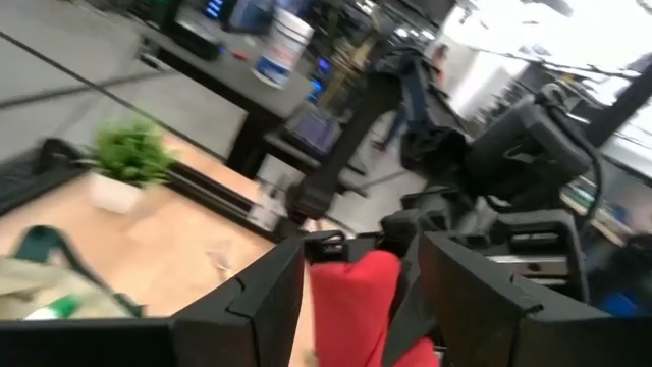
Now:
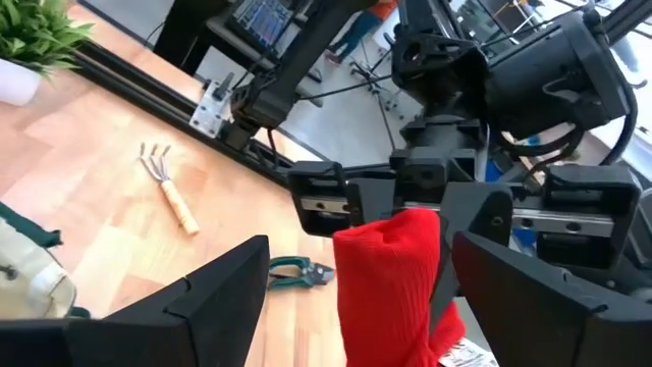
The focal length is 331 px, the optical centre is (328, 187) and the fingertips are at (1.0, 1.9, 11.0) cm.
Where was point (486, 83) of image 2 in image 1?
[465, 156]
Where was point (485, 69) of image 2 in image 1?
[465, 146]
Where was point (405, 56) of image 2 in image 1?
[409, 144]
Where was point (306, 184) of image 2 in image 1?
[320, 252]
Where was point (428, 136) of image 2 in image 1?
[417, 203]
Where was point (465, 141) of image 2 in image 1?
[447, 204]
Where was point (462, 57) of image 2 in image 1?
[444, 139]
